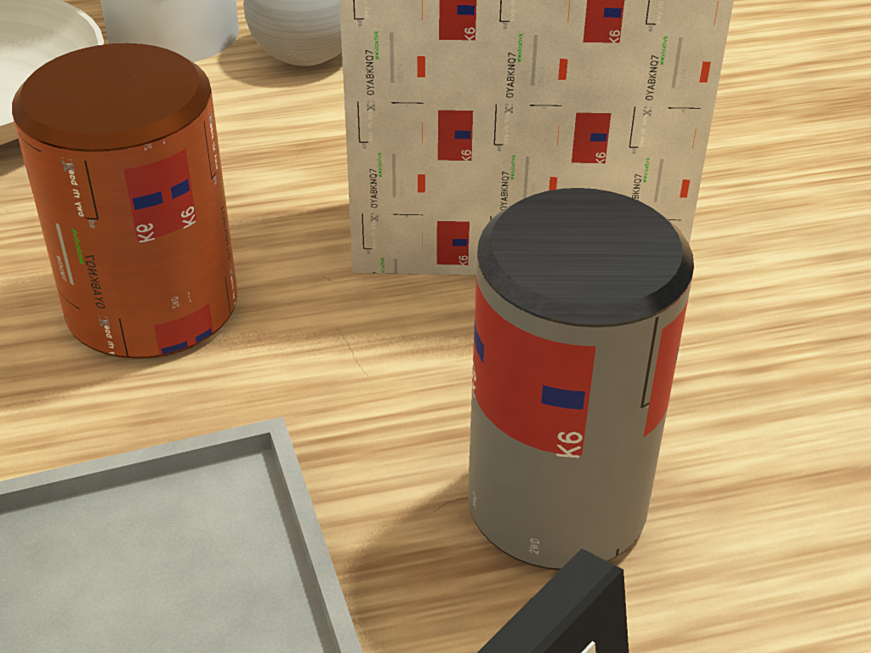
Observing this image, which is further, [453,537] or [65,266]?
[65,266]

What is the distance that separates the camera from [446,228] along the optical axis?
53.5 cm

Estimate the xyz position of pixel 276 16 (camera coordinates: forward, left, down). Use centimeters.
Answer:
(65.0, 8.4, -16.4)

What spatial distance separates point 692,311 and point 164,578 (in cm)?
25.3

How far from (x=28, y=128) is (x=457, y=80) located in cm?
16.4

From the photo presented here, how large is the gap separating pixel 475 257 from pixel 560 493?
17.0 cm

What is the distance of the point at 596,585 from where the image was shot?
0.186 meters

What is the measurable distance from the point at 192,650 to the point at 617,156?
258 millimetres

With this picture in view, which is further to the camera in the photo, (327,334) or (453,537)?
(327,334)

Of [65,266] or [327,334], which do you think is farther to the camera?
[327,334]

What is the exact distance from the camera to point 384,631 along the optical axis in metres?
0.412

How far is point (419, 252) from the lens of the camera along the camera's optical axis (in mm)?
545

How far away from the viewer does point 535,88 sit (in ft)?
1.602

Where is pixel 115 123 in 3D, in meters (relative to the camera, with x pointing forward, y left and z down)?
(0.443, 0.116, -0.073)

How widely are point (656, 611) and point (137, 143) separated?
9.67 inches

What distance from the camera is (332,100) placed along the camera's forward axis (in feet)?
2.180

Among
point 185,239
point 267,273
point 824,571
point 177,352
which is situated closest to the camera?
point 824,571

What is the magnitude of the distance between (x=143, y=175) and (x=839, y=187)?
345 mm

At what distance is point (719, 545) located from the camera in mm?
440

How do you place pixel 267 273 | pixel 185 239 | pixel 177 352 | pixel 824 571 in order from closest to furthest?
pixel 824 571
pixel 185 239
pixel 177 352
pixel 267 273

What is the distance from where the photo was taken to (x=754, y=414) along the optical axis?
489mm

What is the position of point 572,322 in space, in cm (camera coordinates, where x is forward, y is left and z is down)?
(35.1, -3.9, -0.1)

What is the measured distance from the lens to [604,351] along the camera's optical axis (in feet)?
1.174
